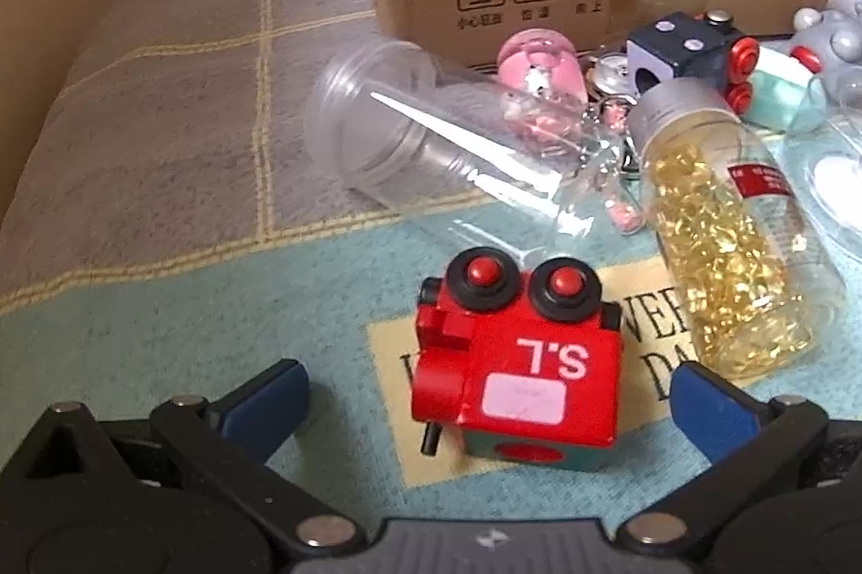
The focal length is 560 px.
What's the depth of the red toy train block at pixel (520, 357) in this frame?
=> 127 millimetres
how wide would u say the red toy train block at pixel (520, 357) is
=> 48 millimetres
